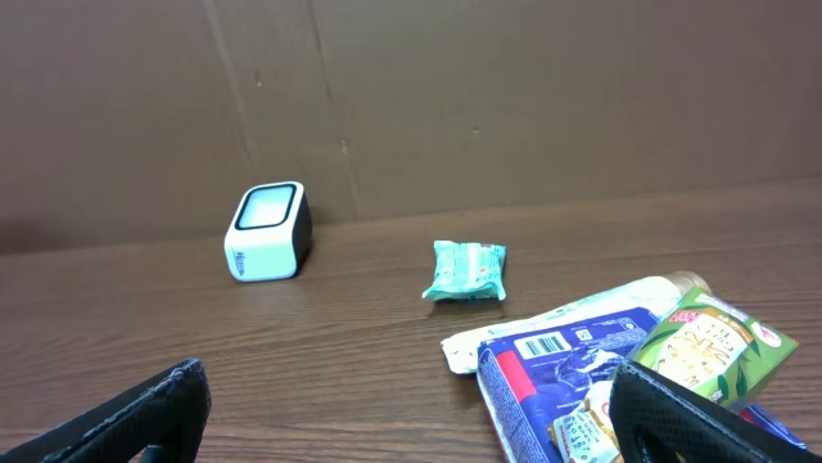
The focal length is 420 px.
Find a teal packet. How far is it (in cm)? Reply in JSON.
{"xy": [468, 272], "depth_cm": 42.4}
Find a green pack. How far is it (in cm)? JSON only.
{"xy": [713, 346], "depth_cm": 19.8}
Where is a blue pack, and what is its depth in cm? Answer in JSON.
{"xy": [579, 373], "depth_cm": 24.2}
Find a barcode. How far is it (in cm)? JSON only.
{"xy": [546, 346], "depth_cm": 27.1}
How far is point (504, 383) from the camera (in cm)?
25.0
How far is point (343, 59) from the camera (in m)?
0.56
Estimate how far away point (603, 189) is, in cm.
59.6
